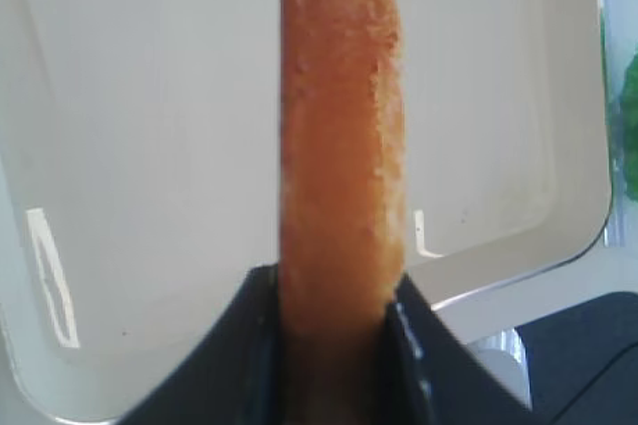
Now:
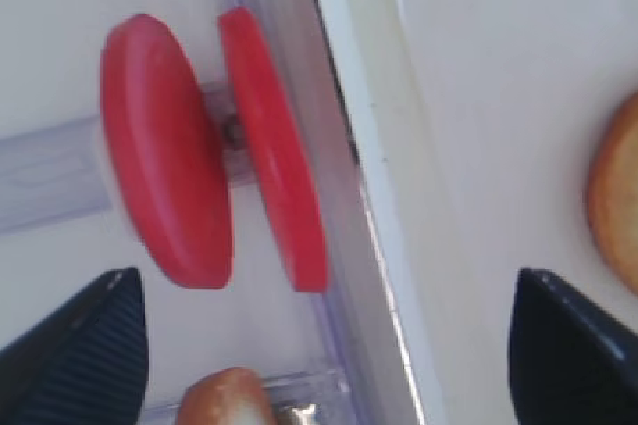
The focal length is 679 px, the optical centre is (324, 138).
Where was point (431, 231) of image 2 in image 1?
[19, 85]
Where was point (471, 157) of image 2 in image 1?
[65, 5]
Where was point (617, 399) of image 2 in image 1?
on the gripper
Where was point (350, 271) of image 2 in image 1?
out of view
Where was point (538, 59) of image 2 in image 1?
out of view
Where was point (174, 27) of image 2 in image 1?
out of view
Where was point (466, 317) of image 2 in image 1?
[62, 184]
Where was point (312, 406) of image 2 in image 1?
out of view
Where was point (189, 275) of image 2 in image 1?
out of view
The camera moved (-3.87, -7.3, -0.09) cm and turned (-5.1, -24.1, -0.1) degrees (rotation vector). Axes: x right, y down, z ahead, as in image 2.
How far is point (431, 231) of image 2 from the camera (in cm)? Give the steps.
Match in image 1: (19, 85)
Lens distortion: small
Corrected for the turn = (19, 85) rotated by (5.1, 24.1, 0.1) degrees = (322, 30)
Shift in y = 30 − 231 = -201 px
Pixels from centre = 30 − 138 = -108 px
Depth = (focal length × move down − pixels from centre × move ahead) / shift = (679 × (-7.3) − (-108) × (-0.09)) / (-201) = (-4956.7 − 9.72) / (-201) = -4966.42 / (-201) = 24.7 cm
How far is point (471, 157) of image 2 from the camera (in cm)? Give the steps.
Match in image 1: (65, 5)
Lens distortion: small
Corrected for the turn = (65, 5) rotated by (5.1, 24.1, 0.1) degrees = (361, -49)
Shift in y = -49 − 157 = -206 px
Pixels from centre = -49 − 138 = -187 px
Depth = (focal length × move down − pixels from centre × move ahead) / shift = (679 × (-7.3) − (-187) × (-0.09)) / (-206) = (-4956.7 − 16.83) / (-206) = -4973.53 / (-206) = 24.1 cm
